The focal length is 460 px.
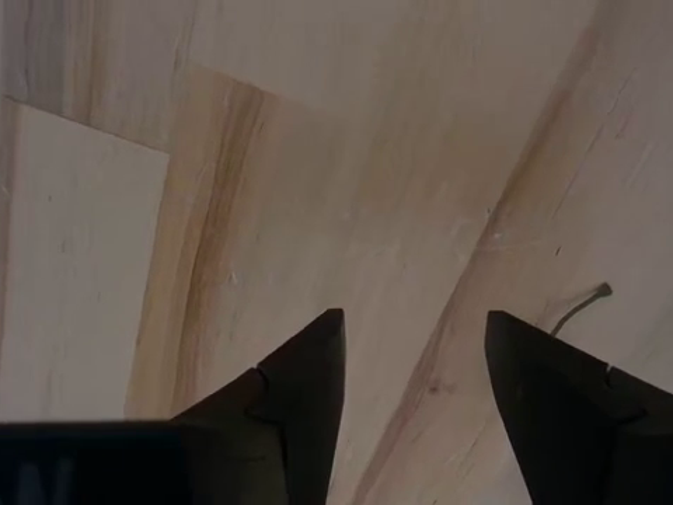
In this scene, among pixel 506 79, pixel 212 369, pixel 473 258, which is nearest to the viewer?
pixel 506 79

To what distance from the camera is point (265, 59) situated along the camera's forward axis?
0.394 feet

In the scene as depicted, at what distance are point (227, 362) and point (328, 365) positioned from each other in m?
0.09

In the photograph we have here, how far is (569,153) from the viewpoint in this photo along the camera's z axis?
0.401ft

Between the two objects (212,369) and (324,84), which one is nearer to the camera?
(324,84)

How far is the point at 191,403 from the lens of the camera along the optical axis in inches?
6.56

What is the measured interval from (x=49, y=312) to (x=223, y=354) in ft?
0.19

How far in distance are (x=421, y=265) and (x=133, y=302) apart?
0.09 m

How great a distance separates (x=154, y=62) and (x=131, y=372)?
0.10m

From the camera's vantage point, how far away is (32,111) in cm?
13.0

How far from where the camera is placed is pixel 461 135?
12.3 centimetres

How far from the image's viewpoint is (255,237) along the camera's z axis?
140 millimetres

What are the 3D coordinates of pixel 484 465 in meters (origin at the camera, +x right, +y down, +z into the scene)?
(0.057, 0.082, 0.169)

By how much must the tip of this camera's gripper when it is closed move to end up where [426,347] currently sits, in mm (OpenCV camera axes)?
(11, 12, 42)

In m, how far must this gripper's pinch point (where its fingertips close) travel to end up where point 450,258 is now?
0.04

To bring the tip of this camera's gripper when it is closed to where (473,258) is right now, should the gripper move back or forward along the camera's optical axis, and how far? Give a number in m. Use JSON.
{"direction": "forward", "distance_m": 0.029}

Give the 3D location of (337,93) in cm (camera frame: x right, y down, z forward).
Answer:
(0.0, -4.2, 12.2)

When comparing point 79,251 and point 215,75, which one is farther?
point 79,251

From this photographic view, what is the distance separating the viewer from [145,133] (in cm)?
13.0

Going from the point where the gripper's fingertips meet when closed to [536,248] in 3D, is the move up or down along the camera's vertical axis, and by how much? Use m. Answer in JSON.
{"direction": "up", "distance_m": 0.021}

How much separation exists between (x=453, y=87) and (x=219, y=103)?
0.06 metres

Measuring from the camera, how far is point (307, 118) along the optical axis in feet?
0.41

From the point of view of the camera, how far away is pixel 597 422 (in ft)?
0.19

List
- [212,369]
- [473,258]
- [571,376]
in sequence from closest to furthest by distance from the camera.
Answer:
[571,376], [473,258], [212,369]

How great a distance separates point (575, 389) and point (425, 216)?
0.08 metres

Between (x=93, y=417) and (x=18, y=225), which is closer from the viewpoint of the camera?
(x=18, y=225)

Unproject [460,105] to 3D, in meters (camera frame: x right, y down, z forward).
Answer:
(0.034, -0.039, 0.120)
